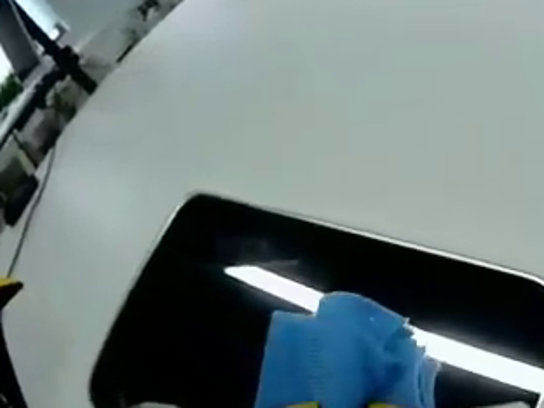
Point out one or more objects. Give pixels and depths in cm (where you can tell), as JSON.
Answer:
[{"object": "blue cleaning cloth", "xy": [340, 360], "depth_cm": 10.4}, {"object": "mirror", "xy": [183, 286]}]

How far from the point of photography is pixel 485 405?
0.10 metres

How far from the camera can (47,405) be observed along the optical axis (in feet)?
0.77

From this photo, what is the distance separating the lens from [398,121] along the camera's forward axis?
0.666 feet

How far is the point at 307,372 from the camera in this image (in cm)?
10.7

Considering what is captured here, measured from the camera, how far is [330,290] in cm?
15.7

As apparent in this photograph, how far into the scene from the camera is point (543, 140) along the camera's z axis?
147 mm

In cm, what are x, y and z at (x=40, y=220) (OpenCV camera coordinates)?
(-33.3, 1.5, 45.1)

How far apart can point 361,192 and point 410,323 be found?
7.9 cm

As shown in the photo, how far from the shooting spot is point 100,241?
12.16 inches

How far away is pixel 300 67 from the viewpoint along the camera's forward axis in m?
0.29

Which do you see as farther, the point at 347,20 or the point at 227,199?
the point at 347,20

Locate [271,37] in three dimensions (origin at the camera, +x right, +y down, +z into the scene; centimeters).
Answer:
(-0.6, -17.7, 36.4)

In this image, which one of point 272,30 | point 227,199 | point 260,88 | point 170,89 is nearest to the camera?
point 227,199

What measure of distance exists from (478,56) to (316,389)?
0.22 meters

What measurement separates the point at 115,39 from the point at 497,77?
5.23 meters

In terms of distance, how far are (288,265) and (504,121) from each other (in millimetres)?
139

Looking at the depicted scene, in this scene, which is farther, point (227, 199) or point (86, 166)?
point (86, 166)
